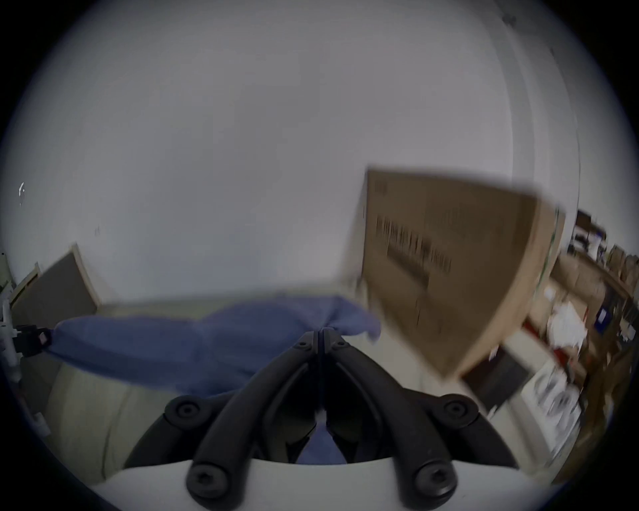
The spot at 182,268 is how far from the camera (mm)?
~650 millimeters
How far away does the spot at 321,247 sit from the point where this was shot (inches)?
~29.9 inches
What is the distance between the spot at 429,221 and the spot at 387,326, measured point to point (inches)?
~14.0 inches
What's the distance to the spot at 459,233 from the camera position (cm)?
~32.5 centimeters
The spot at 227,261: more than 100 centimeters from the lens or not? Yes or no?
no
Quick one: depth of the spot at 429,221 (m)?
~0.412 meters
